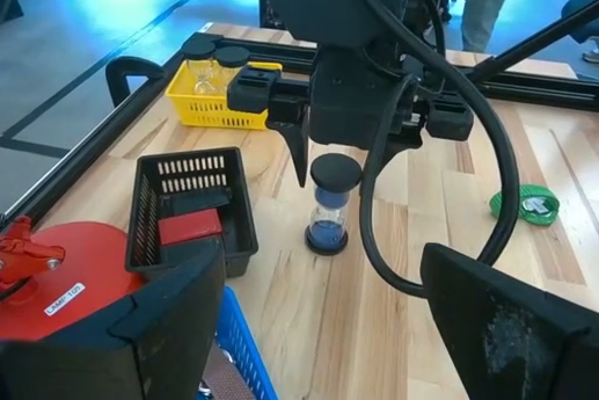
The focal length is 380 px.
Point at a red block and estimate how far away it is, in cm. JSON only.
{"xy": [196, 225], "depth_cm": 39.2}
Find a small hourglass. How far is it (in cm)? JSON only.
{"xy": [335, 168], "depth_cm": 33.9}
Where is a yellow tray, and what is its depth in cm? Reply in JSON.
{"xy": [202, 109], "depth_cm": 52.8}
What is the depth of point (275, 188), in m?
0.46
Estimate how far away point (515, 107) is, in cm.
61.5
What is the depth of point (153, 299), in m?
0.07
